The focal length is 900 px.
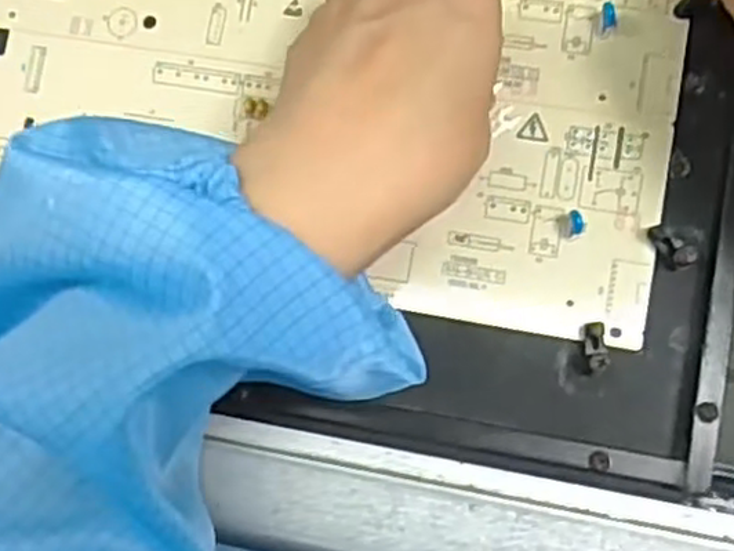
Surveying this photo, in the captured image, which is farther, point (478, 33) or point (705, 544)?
point (705, 544)

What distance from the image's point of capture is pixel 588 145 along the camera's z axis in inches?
14.26

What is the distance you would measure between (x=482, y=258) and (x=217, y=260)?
0.156 metres

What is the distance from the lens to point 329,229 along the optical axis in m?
0.253

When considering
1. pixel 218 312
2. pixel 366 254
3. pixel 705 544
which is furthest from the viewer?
pixel 705 544

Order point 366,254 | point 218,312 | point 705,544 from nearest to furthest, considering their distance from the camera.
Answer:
point 218,312, point 366,254, point 705,544

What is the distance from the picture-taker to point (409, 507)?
0.343m

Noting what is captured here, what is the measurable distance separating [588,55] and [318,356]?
0.622 ft

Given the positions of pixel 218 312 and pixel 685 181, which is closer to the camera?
pixel 218 312

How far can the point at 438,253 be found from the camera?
14.20 inches

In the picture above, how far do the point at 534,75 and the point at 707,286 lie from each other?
0.104m

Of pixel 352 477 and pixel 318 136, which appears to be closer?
pixel 318 136

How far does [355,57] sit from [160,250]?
0.287 feet

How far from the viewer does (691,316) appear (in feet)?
1.160

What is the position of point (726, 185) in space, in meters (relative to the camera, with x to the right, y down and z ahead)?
(0.135, -0.034, 0.355)

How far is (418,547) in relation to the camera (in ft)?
1.123

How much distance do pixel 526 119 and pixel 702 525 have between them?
166mm

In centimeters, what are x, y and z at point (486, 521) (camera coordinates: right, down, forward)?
(4.4, 9.1, 34.1)

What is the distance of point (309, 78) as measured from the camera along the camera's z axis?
0.902 feet

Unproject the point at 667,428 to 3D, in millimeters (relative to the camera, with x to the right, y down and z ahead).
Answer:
(111, 57, 349)

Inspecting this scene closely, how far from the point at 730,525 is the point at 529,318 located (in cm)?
10.4

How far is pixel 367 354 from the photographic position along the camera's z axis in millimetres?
258

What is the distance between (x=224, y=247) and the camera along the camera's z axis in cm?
23.1
